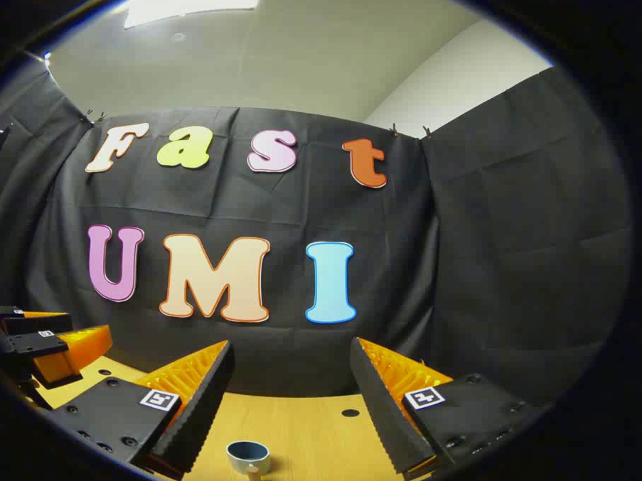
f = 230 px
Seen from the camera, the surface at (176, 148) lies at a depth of 68.1 centimeters.
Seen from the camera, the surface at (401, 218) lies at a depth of 90.4 centimeters.
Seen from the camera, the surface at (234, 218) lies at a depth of 71.4 centimeters.
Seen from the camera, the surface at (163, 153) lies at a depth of 65.9 centimeters.
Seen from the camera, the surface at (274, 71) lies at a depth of 161.0 centimeters.
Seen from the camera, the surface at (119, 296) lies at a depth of 51.7 centimeters.
